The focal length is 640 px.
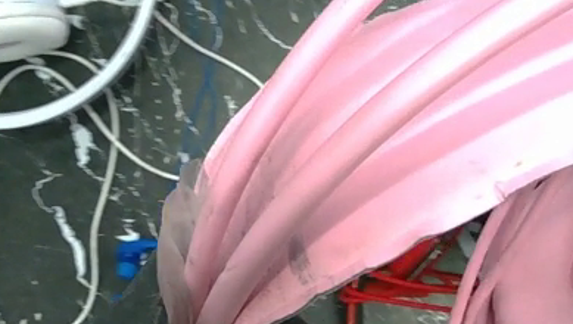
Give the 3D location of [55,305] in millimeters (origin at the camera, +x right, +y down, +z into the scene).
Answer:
(-153, 95, 403)

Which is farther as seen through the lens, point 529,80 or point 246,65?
point 246,65

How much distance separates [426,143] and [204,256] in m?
0.037

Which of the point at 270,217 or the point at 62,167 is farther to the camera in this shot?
the point at 62,167

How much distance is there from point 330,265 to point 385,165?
1.5 centimetres

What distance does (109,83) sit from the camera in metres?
0.376

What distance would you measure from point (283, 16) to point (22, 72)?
0.176 metres

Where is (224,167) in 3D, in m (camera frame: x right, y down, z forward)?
(-0.009, 0.001, 0.096)

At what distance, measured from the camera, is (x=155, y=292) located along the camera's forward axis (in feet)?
0.355

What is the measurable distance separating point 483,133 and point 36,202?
37.4 cm

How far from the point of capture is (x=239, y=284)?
8.8 centimetres

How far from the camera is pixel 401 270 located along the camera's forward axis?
37.3cm

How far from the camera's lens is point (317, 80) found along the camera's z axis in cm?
10.1

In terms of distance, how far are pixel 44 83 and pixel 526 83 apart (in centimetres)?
37.5

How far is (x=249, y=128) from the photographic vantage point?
9.4 cm

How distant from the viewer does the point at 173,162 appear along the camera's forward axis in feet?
1.329

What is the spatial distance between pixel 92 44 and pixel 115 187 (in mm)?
95

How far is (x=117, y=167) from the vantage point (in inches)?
16.01

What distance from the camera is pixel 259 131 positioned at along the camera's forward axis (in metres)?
0.094

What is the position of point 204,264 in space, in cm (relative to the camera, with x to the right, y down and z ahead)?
(-1.3, 1.6, 9.7)

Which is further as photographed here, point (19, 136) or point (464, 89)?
point (19, 136)
